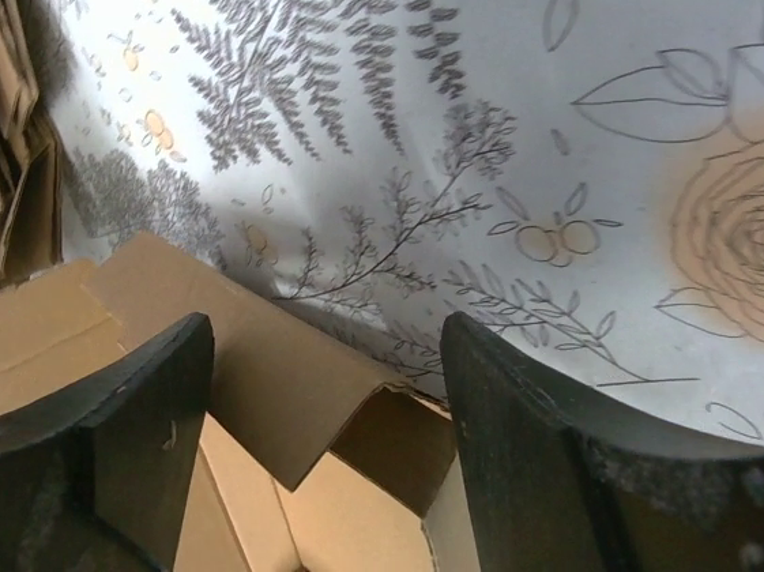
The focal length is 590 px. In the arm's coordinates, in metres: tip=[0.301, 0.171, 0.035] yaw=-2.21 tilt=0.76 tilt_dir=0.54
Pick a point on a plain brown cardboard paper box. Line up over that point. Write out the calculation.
Plain brown cardboard paper box: at (317, 409)
Where the gripper would land: (326, 324)
Offset right in the image ~ 0.013 m
Offset up in the image ~ -0.006 m
Image right, in the arm's axes = (cos(yaw), sin(yaw)) = (cos(-2.21), sin(-2.21)) = (-0.597, -0.803)
Image up, in the arm's axes = (-sin(yaw), cos(yaw)) = (0.803, -0.597)
Move = offset right * image right + offset up * image up = 0.013 * (-0.597, -0.803) + (-0.006) * (0.803, -0.597) = (-0.013, -0.007) m
Goal = tip + move = (0.301, 0.171) + (-0.013, -0.007) = (0.288, 0.164) m
Distance to move = sqrt((-0.013)**2 + (-0.007)**2) = 0.015 m
Lined up before the move (within 0.02 m)? 0.015 < 0.02, so yes
